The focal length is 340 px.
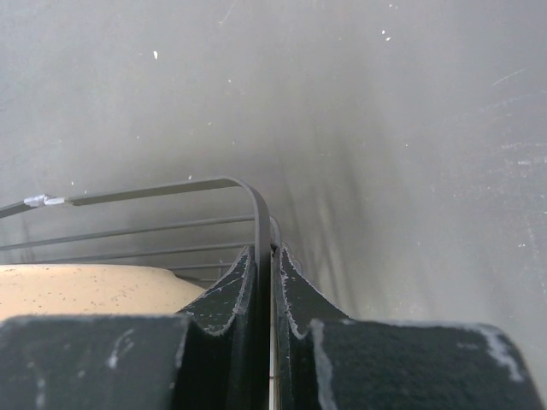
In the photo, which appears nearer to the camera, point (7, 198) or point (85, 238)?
point (85, 238)

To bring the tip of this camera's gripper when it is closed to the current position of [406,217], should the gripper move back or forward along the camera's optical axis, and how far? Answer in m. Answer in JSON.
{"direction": "forward", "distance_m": 0.048}

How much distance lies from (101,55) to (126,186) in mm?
121

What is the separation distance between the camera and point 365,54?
201 millimetres

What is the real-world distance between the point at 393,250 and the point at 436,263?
0.080ft

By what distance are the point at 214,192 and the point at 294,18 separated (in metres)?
0.13

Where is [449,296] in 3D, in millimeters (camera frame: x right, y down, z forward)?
(101, 51, 190)

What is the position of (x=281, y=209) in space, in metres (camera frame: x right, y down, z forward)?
(0.006, 0.001, 0.231)

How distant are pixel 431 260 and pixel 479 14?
0.14 m

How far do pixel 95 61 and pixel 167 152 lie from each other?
0.390ft

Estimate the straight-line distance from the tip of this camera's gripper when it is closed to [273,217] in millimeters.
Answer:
85

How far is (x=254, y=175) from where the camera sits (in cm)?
23.9

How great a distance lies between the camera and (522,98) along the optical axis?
169 millimetres

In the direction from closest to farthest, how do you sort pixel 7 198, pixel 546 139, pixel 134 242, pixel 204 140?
pixel 546 139, pixel 204 140, pixel 134 242, pixel 7 198

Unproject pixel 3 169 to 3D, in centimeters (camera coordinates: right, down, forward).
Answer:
(-30.5, -4.3, 37.5)

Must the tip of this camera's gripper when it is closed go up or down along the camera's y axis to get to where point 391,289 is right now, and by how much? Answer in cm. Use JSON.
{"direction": "down", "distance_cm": 3.0}

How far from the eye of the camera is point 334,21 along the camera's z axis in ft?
0.68

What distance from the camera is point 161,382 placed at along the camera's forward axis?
0.099 feet

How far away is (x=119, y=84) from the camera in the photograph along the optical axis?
28.9 cm

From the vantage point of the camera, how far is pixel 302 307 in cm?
8.1

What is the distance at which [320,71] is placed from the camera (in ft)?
0.70

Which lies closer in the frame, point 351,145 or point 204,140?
point 351,145

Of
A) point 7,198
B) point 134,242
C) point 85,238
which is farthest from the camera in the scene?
point 7,198

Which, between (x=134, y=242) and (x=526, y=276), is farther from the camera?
(x=134, y=242)

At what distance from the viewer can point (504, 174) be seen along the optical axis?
0.573ft

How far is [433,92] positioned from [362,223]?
85 millimetres

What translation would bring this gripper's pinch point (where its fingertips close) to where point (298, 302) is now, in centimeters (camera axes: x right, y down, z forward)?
(1.0, 0.4, -6.4)
